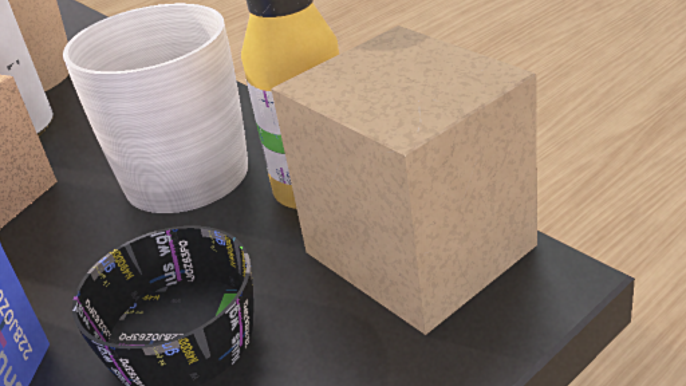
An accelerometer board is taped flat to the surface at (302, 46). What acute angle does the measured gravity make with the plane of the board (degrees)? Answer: 24 deg
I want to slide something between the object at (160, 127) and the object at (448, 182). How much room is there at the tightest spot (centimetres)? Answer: 6.5 centimetres
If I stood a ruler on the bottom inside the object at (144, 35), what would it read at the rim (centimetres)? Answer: 7.6 centimetres
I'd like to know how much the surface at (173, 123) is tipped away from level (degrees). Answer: 87 deg
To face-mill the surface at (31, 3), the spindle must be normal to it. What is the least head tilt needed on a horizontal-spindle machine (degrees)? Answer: 3 deg
